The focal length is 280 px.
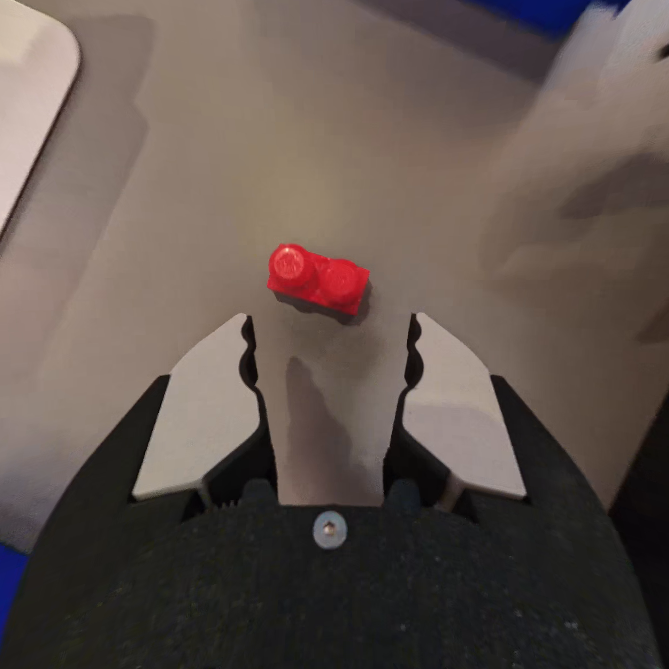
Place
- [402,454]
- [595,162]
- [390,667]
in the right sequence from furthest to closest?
[595,162] → [402,454] → [390,667]

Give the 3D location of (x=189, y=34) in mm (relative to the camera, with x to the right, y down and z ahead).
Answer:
(-107, -221, 207)

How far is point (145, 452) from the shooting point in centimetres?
6.6

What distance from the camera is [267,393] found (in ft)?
0.672

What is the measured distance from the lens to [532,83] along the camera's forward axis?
0.654 feet

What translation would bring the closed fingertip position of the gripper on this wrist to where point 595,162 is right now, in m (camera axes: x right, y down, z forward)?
(0.185, -0.112, 0.055)

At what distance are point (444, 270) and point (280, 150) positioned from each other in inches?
5.83

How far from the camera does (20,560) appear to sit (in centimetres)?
20.0

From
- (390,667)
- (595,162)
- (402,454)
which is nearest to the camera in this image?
(390,667)

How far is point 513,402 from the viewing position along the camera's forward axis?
0.079 metres

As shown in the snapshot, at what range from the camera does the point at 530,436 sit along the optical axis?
6.9cm

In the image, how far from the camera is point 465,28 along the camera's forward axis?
0.657ft

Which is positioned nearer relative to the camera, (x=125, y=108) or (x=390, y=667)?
(x=390, y=667)

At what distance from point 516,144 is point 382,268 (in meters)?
0.129

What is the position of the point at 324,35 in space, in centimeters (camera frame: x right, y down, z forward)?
(-0.7, -21.7, 20.4)

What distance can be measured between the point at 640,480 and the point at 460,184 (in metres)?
0.248

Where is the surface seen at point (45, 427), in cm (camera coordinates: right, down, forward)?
(-21.4, 6.9, 20.8)

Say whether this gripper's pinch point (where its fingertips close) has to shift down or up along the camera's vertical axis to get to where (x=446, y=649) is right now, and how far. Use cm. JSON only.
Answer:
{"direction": "down", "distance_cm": 5.1}

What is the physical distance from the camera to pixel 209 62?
0.677 ft

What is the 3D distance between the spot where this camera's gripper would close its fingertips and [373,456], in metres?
0.118

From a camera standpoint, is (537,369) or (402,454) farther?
(537,369)

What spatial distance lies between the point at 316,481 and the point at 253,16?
0.342 metres

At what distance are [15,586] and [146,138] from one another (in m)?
0.319

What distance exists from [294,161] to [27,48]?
21.4 cm

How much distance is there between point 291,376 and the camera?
20.5cm

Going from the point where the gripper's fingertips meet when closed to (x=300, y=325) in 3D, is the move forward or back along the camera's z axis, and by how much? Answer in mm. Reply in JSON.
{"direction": "forward", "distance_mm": 62}

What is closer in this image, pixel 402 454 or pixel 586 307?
pixel 402 454
